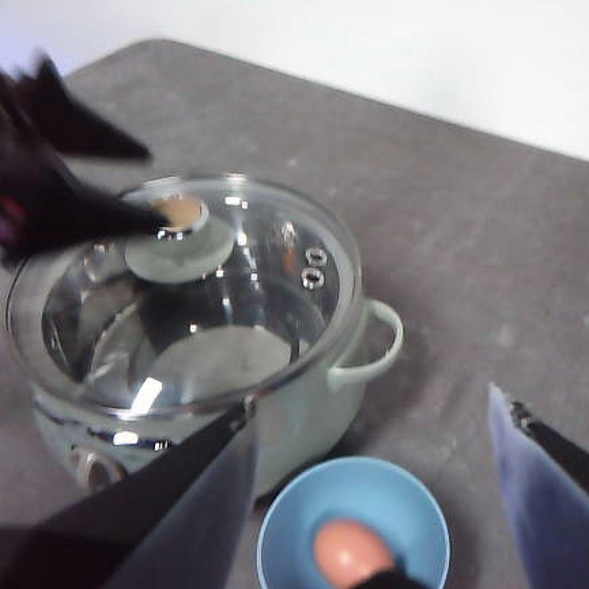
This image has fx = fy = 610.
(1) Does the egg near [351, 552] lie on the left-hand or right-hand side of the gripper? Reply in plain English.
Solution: Compared with the jaws, the egg near [351, 552] is off to the left.
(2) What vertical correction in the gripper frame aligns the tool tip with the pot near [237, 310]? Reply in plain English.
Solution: In the end effector's frame, the vertical correction needed to align with the pot near [237, 310] is 13.6 centimetres down.
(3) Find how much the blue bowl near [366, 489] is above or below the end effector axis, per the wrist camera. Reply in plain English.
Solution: In the eye-in-hand camera, the up/down gap between the gripper's aim and the blue bowl is 21.2 centimetres down.
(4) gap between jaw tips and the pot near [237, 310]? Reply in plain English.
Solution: The straight-line distance between the gripper tips and the pot is 42.8 centimetres.
